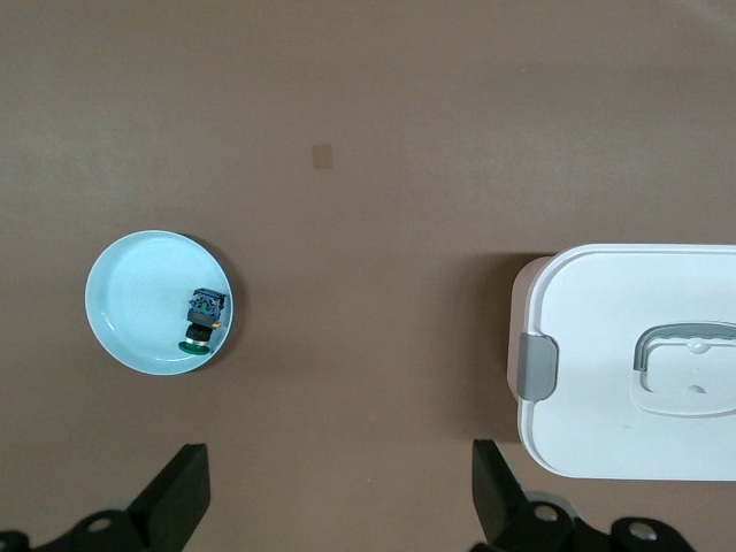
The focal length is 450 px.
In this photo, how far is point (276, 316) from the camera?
1.897ft

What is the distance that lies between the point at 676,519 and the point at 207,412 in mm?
665

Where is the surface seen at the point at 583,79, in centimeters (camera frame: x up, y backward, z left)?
(24.5, -53.9, -25.8)

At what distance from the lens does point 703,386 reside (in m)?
0.435

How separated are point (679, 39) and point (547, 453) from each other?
1.675 feet

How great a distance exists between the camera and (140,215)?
1.837 feet

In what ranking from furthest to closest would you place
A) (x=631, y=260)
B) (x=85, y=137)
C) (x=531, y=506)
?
(x=85, y=137), (x=631, y=260), (x=531, y=506)

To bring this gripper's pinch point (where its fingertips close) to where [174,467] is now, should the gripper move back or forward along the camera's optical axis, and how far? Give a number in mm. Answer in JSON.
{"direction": "back", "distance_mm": 33}

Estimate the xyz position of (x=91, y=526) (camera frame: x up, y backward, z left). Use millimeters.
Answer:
(-56, -101, 64)

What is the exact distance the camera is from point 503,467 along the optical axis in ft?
0.420

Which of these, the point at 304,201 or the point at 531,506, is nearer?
the point at 531,506

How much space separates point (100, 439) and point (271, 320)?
0.292 meters

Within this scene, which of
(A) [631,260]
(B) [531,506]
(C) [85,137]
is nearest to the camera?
(B) [531,506]

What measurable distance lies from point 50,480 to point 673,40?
987mm

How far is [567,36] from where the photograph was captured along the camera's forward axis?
53.2 cm

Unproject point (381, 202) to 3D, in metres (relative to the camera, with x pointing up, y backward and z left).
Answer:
(0.098, -0.558, -0.012)

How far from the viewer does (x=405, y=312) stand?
1.895 feet

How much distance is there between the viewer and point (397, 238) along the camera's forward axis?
565 mm

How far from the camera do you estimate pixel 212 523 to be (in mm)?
619

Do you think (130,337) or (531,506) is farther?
(130,337)

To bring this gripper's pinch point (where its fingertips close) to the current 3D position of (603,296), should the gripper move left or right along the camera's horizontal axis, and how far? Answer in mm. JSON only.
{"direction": "right", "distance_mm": 229}

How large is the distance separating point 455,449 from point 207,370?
0.350 metres

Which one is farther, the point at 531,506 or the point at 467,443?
the point at 467,443

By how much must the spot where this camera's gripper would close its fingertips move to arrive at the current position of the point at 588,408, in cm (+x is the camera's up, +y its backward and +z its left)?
(-6.3, -27.0, -22.3)

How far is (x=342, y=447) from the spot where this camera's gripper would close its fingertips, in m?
0.470

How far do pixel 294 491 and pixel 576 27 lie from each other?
697 millimetres

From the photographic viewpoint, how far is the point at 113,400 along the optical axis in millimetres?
594
